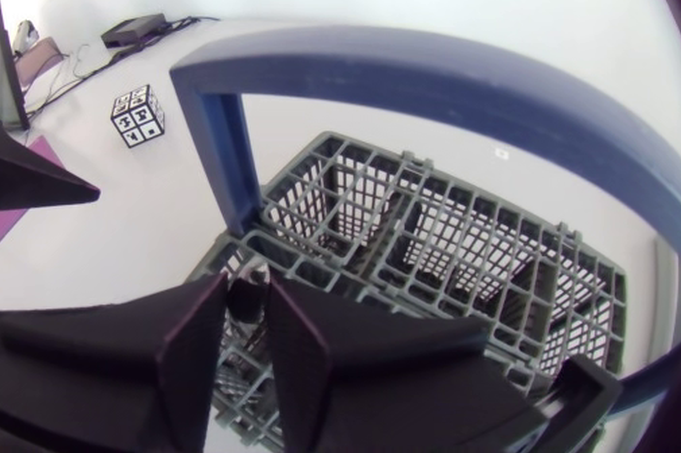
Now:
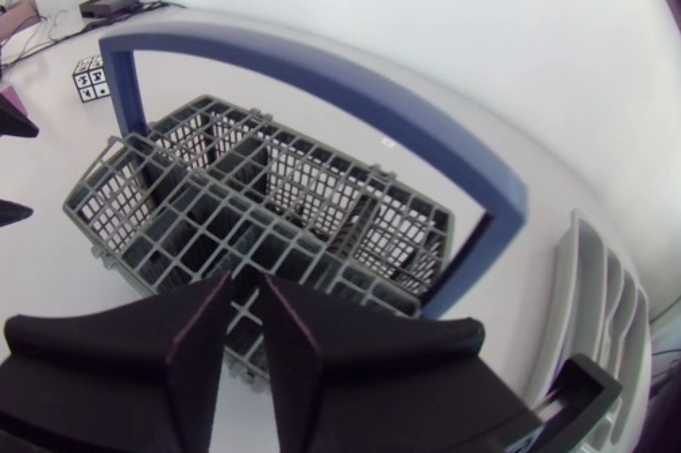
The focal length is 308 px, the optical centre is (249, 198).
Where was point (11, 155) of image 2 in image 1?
[55, 222]
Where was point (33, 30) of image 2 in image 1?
[56, 70]
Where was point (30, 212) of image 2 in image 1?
hidden
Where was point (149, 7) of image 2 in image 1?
[178, 25]
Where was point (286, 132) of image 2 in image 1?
[466, 195]
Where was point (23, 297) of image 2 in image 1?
hidden
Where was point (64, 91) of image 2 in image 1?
[104, 134]
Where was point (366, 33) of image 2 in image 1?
[431, 20]
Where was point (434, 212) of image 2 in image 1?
[614, 276]
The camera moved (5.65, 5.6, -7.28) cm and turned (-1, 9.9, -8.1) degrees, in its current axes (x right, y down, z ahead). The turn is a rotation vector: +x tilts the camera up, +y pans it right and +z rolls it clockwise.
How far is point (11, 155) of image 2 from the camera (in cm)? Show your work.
In image 1: (55, 222)
Lens distortion: too large to triangulate
Depth ≈ 39.5 cm
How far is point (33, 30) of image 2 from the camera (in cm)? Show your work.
In image 1: (56, 70)
Lens distortion: too large to triangulate
Depth ≈ 90.3 cm
